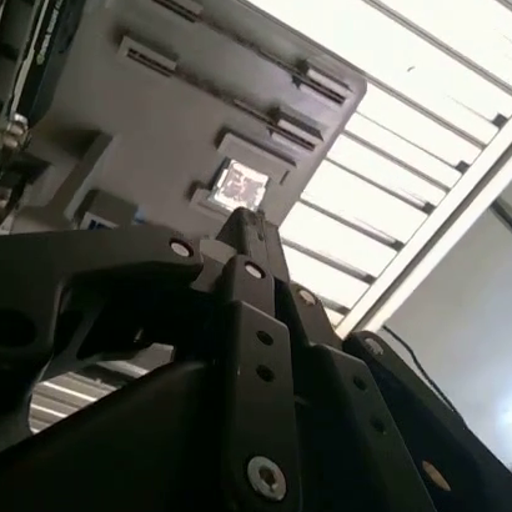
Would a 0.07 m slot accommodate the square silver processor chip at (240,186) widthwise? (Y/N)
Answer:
Y
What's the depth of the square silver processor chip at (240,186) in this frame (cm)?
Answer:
36 cm
